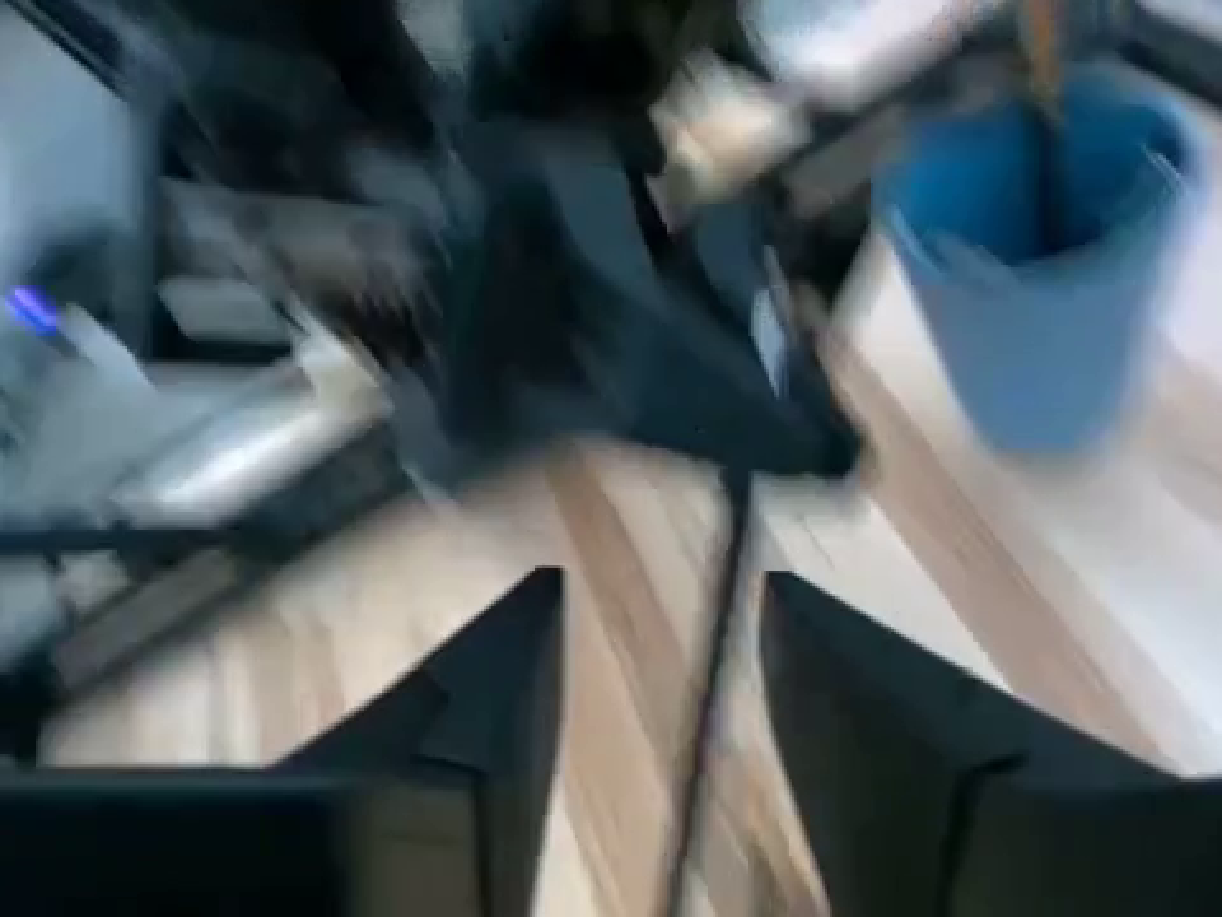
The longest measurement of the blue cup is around 11.0 centimeters.
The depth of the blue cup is 23.8 centimeters.
